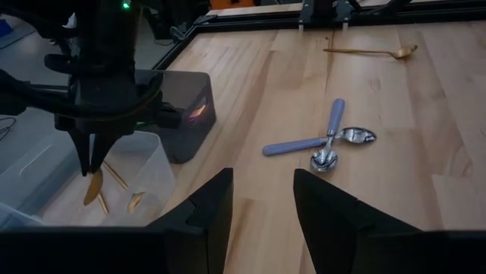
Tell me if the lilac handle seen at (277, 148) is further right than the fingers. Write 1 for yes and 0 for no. 1
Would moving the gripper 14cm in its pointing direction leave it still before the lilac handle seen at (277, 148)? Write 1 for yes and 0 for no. 1
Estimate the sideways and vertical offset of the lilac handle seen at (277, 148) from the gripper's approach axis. right by 3.8cm, then down by 8.3cm
